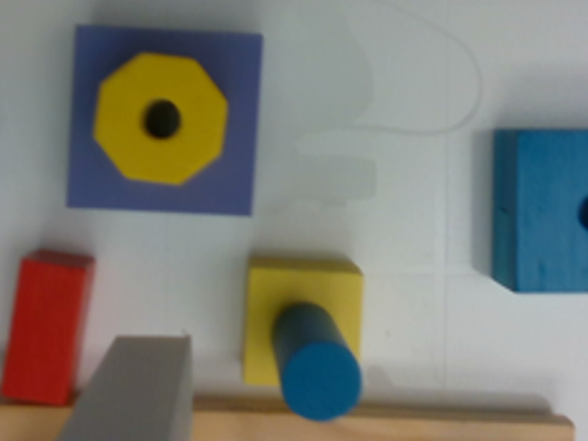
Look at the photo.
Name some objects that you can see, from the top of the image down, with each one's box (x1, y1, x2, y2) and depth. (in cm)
purple square: [68, 25, 264, 215]; 33.0 cm
yellow octagonal nut: [94, 53, 228, 185]; 32.2 cm
red block: [0, 251, 94, 406]; 33.7 cm
yellow block: [243, 256, 362, 385]; 33.5 cm
blue cylinder: [274, 302, 362, 421]; 27.3 cm

